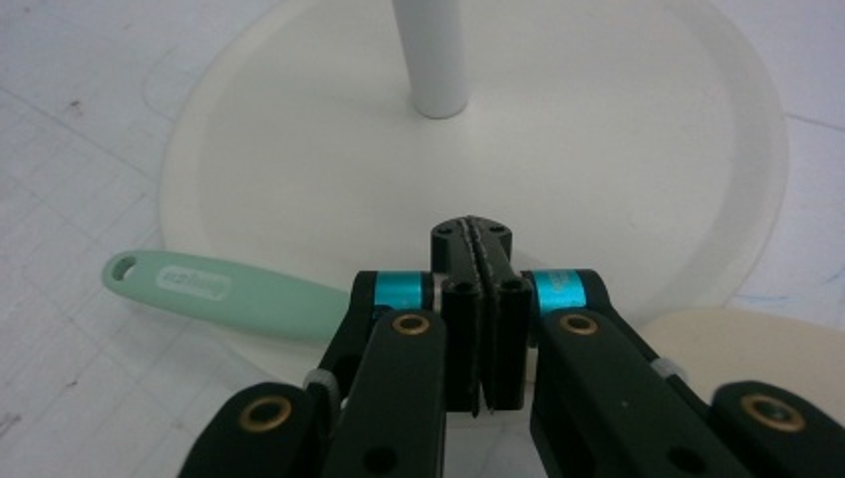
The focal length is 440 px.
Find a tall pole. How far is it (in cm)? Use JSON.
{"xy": [429, 54], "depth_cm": 13.0}
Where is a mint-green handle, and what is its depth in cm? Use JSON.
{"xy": [224, 291], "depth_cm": 12.0}
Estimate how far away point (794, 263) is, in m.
0.120
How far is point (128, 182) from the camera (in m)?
0.173
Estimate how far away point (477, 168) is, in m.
0.139
